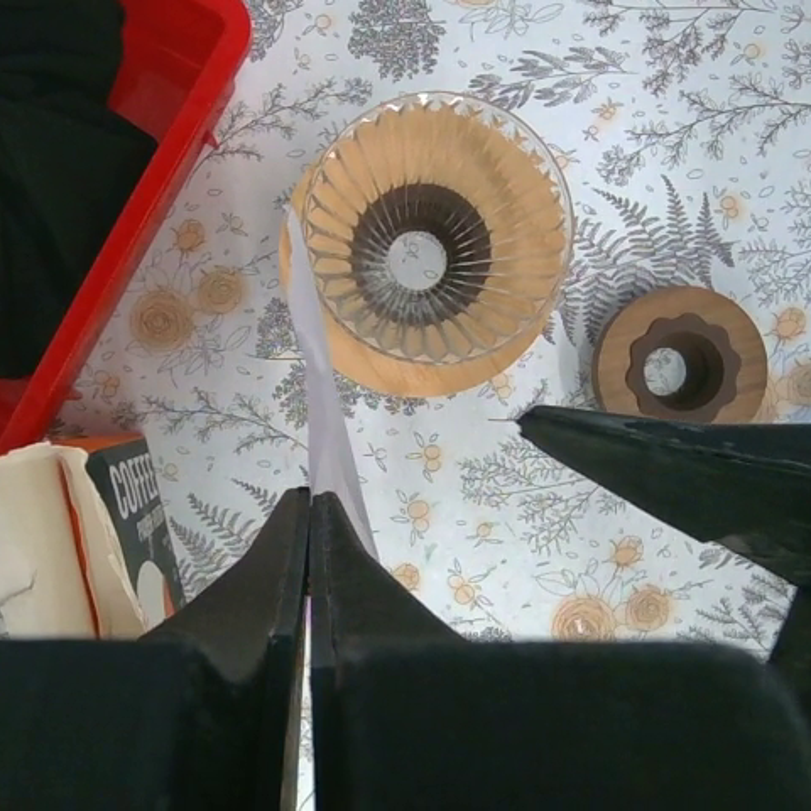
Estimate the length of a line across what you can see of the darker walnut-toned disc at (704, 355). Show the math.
True size ≈ 9.8 cm
Edges: (597, 350), (766, 358)
Size in the image = sqrt((766 - 597)^2 + (358 - 350)^2) = 169 px
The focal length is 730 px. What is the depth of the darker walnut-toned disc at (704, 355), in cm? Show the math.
Depth = focal length * true size / size in the image = 730 * 9.8 / 169 = 42.3 cm
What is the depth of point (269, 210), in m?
0.449
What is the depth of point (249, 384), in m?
0.453
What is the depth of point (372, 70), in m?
0.445
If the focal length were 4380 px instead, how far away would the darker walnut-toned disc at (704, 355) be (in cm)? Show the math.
Depth = focal length * true size / size in the image = 4380 * 9.8 / 169 = 254.0 cm
